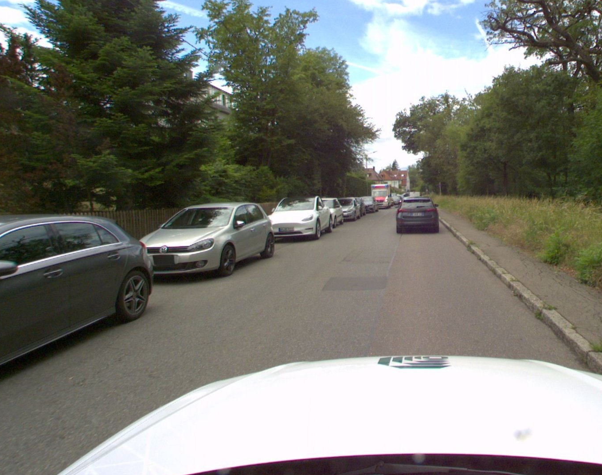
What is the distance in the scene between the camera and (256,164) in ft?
85.7

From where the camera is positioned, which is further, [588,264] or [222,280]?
[222,280]

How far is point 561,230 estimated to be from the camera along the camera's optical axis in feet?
31.5

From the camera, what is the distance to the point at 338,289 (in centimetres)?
719

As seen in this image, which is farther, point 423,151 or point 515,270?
point 423,151

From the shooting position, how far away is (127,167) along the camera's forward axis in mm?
12365

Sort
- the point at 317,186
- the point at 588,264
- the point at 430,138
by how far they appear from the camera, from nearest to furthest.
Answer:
1. the point at 588,264
2. the point at 317,186
3. the point at 430,138

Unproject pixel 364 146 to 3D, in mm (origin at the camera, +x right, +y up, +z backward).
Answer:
(5447, 7651, -36057)

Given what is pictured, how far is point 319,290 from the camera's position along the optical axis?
729 cm

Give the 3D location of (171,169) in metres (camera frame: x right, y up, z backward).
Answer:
(-3.41, 1.92, -13.03)

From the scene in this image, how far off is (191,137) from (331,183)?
28132 mm

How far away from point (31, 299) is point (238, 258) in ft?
17.7

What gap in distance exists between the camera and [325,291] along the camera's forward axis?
23.3 ft

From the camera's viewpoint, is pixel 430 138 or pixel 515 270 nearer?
pixel 515 270

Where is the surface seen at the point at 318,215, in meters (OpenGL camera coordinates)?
(0.75, 0.80, -16.07)

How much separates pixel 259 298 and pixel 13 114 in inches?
324

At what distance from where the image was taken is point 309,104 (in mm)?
26619

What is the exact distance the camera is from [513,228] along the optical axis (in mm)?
11542

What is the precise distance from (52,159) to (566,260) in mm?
11762

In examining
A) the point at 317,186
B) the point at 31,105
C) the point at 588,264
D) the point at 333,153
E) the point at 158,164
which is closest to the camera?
the point at 588,264

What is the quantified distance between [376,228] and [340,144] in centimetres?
1406

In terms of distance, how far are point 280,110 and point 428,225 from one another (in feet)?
40.1

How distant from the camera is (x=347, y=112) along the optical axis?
28420mm
